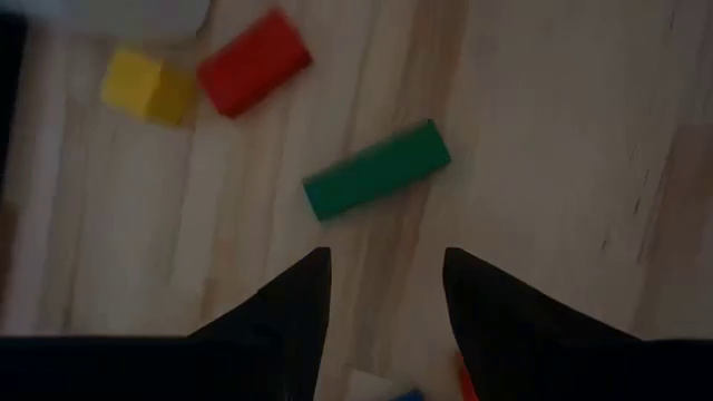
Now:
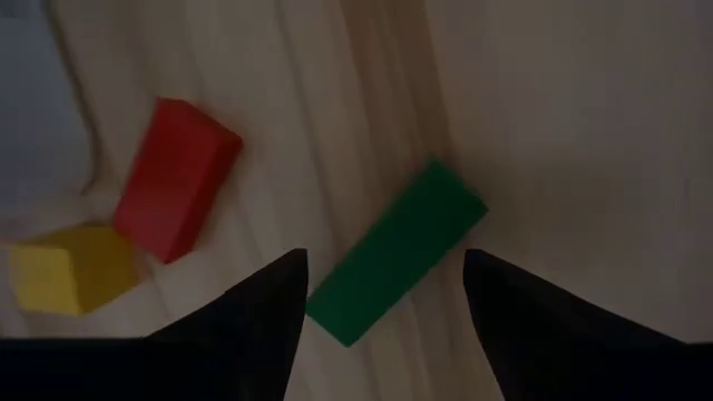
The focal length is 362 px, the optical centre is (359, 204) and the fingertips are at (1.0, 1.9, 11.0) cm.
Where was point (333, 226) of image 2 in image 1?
[348, 138]
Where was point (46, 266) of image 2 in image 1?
[140, 73]
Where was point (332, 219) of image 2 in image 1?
[349, 132]
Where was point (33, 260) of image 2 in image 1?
[134, 66]
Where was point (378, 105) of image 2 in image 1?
[411, 77]
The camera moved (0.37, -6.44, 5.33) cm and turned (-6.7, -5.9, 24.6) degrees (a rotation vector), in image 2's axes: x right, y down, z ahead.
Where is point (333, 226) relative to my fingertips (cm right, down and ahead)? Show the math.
In image 1: (348, 138)
Lens distortion: small
Without the rotation = (348, 138) rotated by (6.7, 5.9, -24.6) degrees = (348, 98)
Shift in y = 98 − 226 = -128 px
Pixels from centre = 98 − 204 = -106 px
Depth = (focal length × move down − pixels from centre × move ahead) ÷ shift = (362 × (-6.44) − (-106) × 5.33) ÷ (-128) = (-2331.28 − (-564.98)) ÷ (-128) = -1766.3 ÷ (-128) = 13.8 cm
Right of the camera = (x − centre x) × depth ÷ focal length = (333 − 359) × 13.8 ÷ 362 = -1.0 cm
Down from the camera = (y − centre y) × depth ÷ focal length = (226 − 204) × 13.8 ÷ 362 = 0.8 cm
From the fingertips = (right, down, depth) − fingertips = (-1.0, 0.8, 13.8) − (1.0, 1.9, 11.0) = (-2.0, -1.1, 2.8) cm
Is that point where the fingertips would close? no
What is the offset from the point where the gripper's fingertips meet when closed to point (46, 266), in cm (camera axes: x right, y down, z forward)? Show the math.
In image 1: (140, 73)
Lens distortion: small
Without the rotation = (140, 73) rotated by (6.7, 5.9, -24.6) degrees = (140, 129)
Shift in y = 129 − 266 = -137 px
Pixels from centre = 129 − 204 = -75 px
Depth = (focal length × move down − pixels from centre × move ahead) ÷ shift = (362 × (-6.44) − (-75) × 5.33) ÷ (-137) = (-2331.28 − (-399.75)) ÷ (-137) = -1931.53 ÷ (-137) = 14.1 cm
Right of the camera ≈ -12.4 cm
Down from the camera ≈ 2.5 cm
From the fingertips = (right, down, depth) − fingertips = (-12.4, 2.5, 14.1) − (1.0, 1.9, 11.0) = (-13.4, 0.6, 3.1) cm
Is that point where the fingertips would close? no
